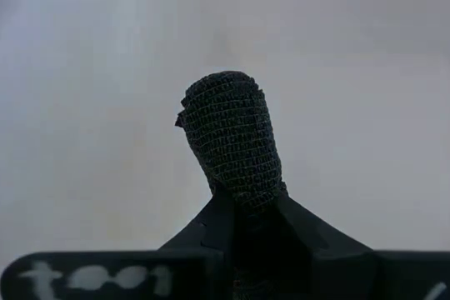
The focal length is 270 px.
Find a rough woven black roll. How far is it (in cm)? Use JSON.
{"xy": [223, 120], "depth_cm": 9.8}
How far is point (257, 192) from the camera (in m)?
0.094
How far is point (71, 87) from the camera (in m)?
0.375
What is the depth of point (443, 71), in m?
0.295
